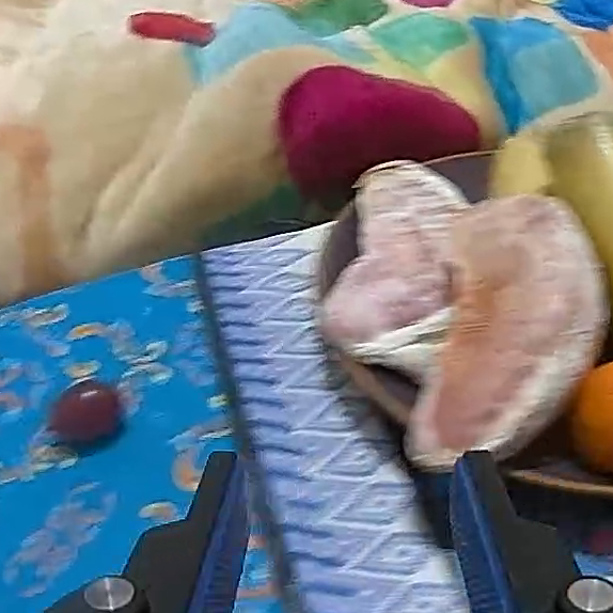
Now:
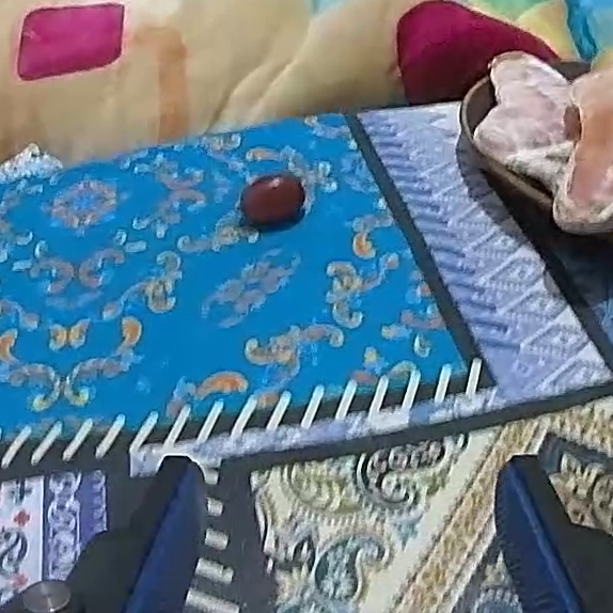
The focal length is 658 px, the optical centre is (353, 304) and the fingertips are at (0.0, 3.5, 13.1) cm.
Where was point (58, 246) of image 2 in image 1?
out of view
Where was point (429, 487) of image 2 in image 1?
out of view
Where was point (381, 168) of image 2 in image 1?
[221, 344]
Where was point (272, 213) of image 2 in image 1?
[84, 434]
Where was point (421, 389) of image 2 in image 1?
out of view
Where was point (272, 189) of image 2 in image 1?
[83, 402]
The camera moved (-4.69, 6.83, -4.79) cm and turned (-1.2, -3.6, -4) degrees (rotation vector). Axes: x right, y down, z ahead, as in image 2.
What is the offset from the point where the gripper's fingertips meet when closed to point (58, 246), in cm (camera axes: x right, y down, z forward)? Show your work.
Match in image 1: out of view, so can't triangulate
Depth by eye ≈ 24.7 cm
Right of the camera ≈ -12.0 cm
Down from the camera ≈ -2.3 cm
Offset = (right, down, depth) - fingertips = (-12.0, -2.3, 24.7) - (0.0, 3.5, 13.1) = (-12.0, -5.8, 11.6) cm
Between the fingers? no
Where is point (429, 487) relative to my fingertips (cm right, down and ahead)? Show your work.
Match in image 1: out of view, so can't triangulate
Depth by eye ≈ 17.2 cm
Right of the camera ≈ 2.1 cm
Down from the camera ≈ 5.0 cm
Offset = (right, down, depth) - fingertips = (2.1, 5.0, 17.2) - (0.0, 3.5, 13.1) = (2.1, 1.5, 4.1) cm
Between the fingers? no
